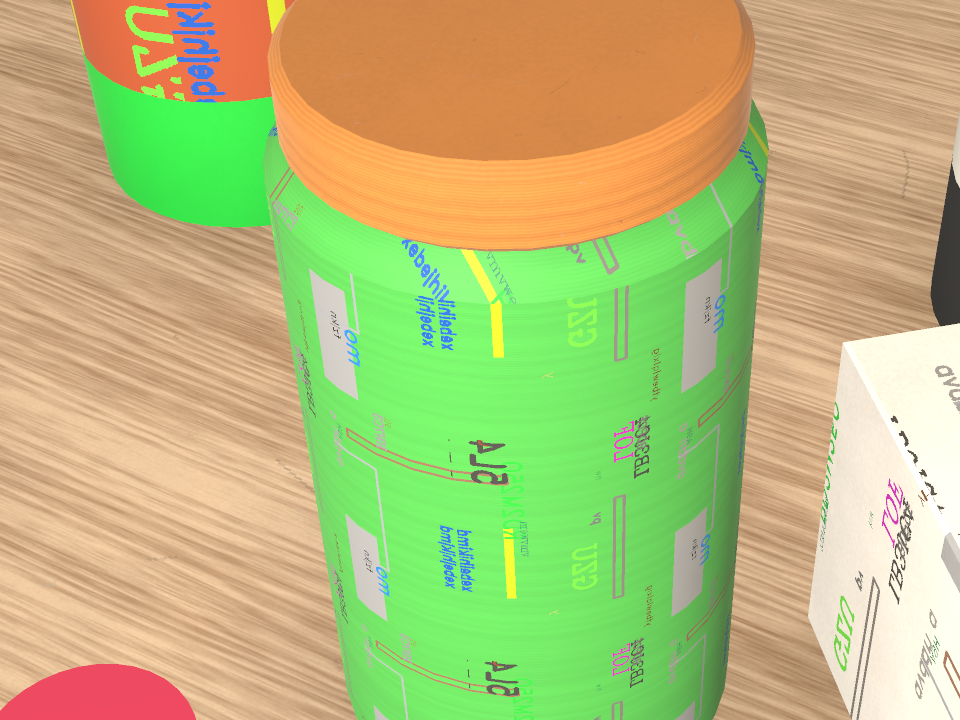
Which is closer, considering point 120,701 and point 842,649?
point 120,701

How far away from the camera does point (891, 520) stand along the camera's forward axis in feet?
0.94

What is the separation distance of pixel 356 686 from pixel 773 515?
0.11 m

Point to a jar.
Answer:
(522,342)

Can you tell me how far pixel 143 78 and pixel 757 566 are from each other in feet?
0.65

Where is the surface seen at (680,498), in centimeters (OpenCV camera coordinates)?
(3.2, 2.2, 26.8)

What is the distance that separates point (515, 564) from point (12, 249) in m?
0.24

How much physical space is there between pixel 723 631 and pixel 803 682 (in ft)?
0.12

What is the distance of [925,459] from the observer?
0.904ft

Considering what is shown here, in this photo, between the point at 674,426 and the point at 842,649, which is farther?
the point at 842,649

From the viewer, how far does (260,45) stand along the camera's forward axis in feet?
1.39

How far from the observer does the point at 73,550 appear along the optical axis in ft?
1.23

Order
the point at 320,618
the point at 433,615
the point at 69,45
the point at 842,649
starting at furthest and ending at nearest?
the point at 69,45 → the point at 320,618 → the point at 842,649 → the point at 433,615

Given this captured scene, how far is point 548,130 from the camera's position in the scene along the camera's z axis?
0.737 feet

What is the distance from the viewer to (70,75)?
520 mm

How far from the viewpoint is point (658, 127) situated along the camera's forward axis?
0.22 metres

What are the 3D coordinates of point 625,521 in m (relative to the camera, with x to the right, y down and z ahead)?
(0.023, 0.025, 0.263)

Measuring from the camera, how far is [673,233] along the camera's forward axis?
0.770 feet
